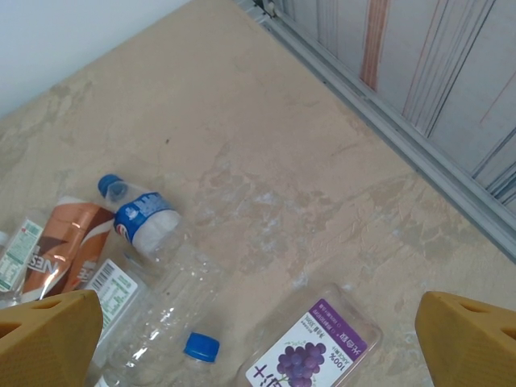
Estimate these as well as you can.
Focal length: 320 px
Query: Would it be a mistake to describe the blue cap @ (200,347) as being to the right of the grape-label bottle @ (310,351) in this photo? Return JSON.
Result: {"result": "yes"}
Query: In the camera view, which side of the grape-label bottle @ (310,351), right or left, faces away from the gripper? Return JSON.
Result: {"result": "right"}
